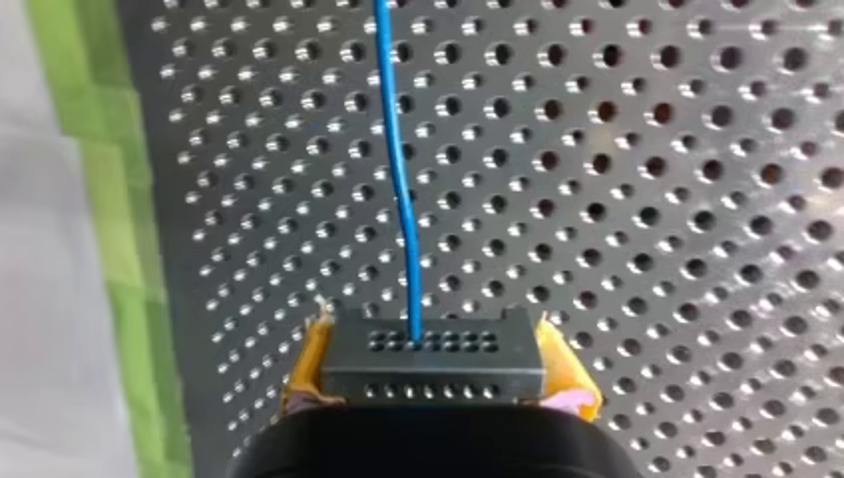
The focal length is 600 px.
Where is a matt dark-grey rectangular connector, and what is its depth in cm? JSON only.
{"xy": [472, 363], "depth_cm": 10.8}
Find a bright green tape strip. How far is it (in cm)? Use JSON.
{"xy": [74, 24], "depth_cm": 27.7}
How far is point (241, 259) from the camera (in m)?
0.30
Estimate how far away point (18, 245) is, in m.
0.35
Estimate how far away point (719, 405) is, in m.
0.26
